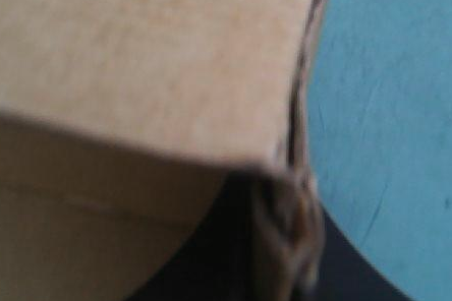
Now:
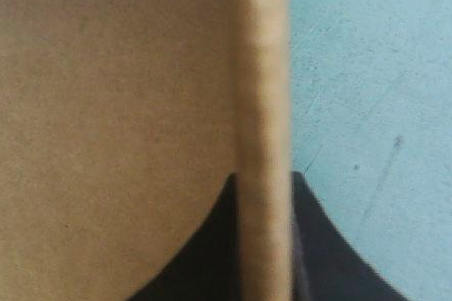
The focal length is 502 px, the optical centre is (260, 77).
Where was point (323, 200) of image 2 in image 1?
[405, 264]
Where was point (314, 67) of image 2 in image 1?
[359, 48]
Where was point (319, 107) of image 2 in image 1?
[377, 112]
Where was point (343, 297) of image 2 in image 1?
on the gripper
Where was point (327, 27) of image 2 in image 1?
out of view
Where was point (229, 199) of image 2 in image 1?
on the gripper
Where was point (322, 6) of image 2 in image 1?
out of view
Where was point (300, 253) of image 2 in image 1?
on the gripper
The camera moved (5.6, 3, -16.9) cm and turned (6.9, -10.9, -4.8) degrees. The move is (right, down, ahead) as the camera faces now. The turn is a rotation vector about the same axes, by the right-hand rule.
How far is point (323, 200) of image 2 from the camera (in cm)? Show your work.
In image 1: (405, 264)
Lens distortion: small
Without the rotation = (405, 264) rotated by (-6.9, 10.9, 4.8) degrees = (507, 372)
Disparity in x = 507 - 323 = 184 px
Pixels from centre = 507 - 260 = 247 px
Depth = (focal length × move right - pixels from centre × move ahead) / disparity = (502 × 5.6 - 247 × (-16.9)) / 184 = (2811.2 - (-4174.3)) / 184 = 6985.5 / 184 = 38.0 cm
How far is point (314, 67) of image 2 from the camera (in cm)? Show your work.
In image 1: (359, 48)
Lens distortion: small
Without the rotation = (359, 48) rotated by (-6.9, 10.9, 4.8) degrees = (463, 122)
Disparity in x = 463 - 314 = 149 px
Pixels from centre = 463 - 260 = 203 px
Depth = (focal length × move right - pixels from centre × move ahead) / disparity = (502 × 5.6 - 203 × (-16.9)) / 149 = (2811.2 - (-3430.7)) / 149 = 6241.9 / 149 = 41.9 cm
